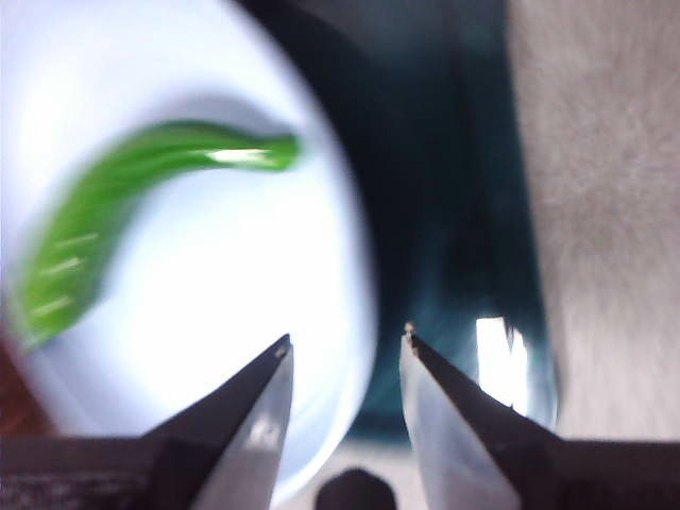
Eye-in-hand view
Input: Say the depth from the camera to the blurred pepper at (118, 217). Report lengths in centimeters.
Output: 18.2 centimeters
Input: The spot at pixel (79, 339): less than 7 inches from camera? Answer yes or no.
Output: no
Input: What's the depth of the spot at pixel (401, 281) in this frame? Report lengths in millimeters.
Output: 155 millimeters
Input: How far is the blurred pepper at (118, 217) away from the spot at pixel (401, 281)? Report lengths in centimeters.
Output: 11.0 centimeters
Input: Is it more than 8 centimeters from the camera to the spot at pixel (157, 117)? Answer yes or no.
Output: yes
